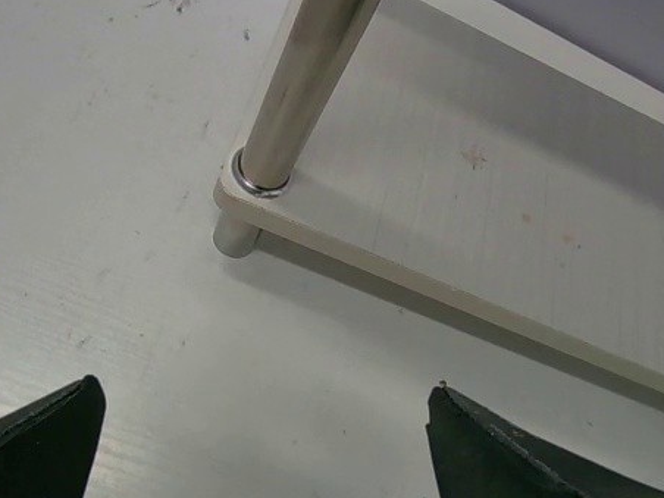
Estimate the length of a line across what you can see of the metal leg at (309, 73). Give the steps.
Physical size ~ 2.2 cm
Opposite edges: (280, 58), (334, 86)
Apparent size = sqrt((334 - 280)**2 + (86 - 58)**2) = 61 px
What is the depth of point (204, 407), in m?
0.296
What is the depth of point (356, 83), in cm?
31.8
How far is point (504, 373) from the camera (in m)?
0.359
